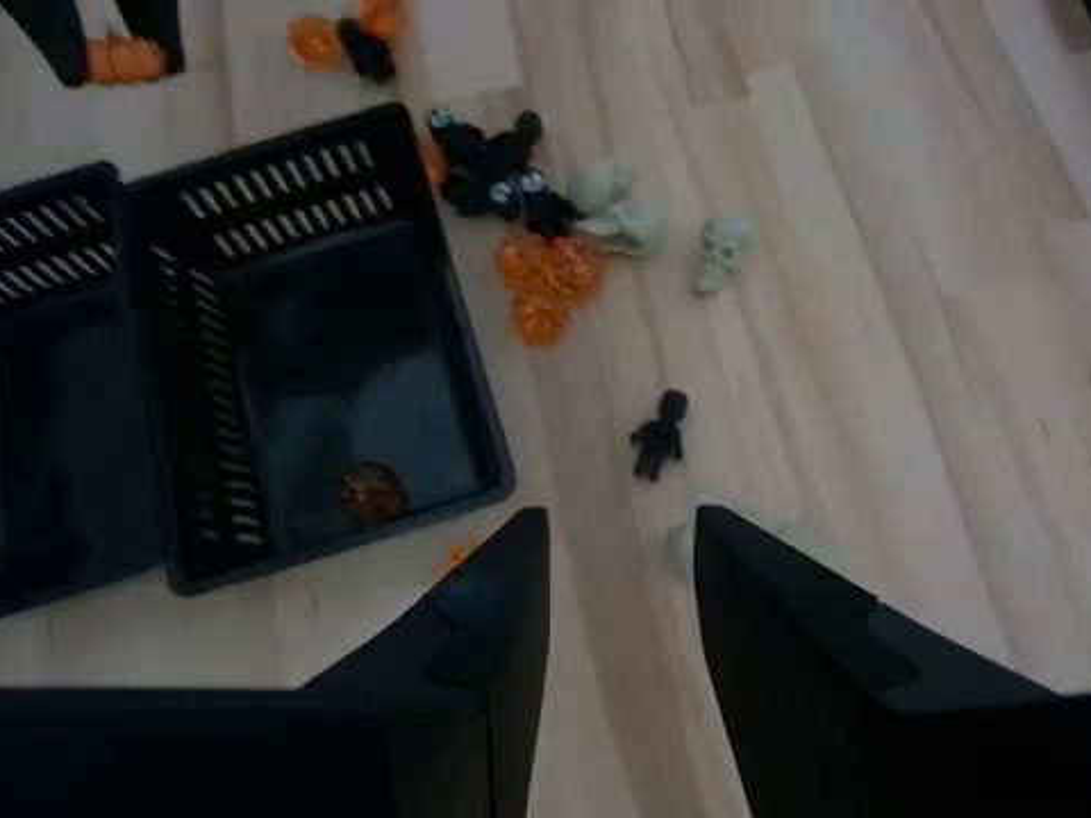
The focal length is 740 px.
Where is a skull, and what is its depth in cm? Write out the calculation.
Position in the image: (726, 230)
Edges: (716, 290), (730, 217)
Span in the image = sqrt((730 - 716)^2 + (290 - 217)^2) = 74 px
Actual span: about 3.0 cm
Depth = focal length * actual span / span in the image = 740 * 3.0 / 74 = 30.0 cm
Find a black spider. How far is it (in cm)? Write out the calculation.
Position in the image: (655, 439)
Edges: (653, 480), (661, 397)
Span in the image = sqrt((661 - 653)^2 + (480 - 397)^2) = 83 px
Actual span: about 3.2 cm
Depth = focal length * actual span / span in the image = 740 * 3.2 / 83 = 28.5 cm
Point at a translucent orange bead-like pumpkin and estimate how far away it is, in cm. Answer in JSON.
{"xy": [317, 46], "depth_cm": 34.2}
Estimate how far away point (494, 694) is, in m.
0.063
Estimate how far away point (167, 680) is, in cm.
27.1
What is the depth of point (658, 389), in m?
0.292
